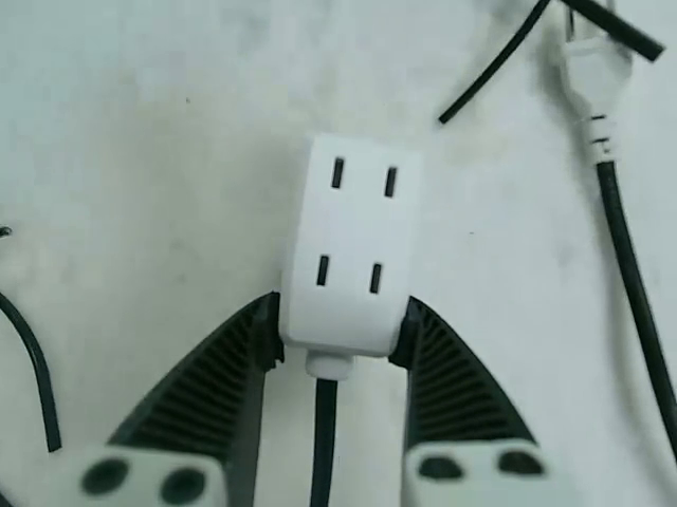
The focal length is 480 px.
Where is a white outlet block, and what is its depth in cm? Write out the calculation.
Position in the image: (353, 247)
Endpoints: (290, 240), (411, 254)
Size in the image = √((411 − 290)² + (254 − 240)²) = 122 px
True size ≈ 3.0 cm
Distance from the camera = focal length × true size / size in the image = 480 × 3.0 / 122 = 11.8 cm
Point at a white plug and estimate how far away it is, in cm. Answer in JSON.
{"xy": [589, 62], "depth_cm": 14.6}
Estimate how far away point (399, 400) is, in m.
0.162
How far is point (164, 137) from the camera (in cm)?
19.4
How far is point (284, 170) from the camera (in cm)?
18.1
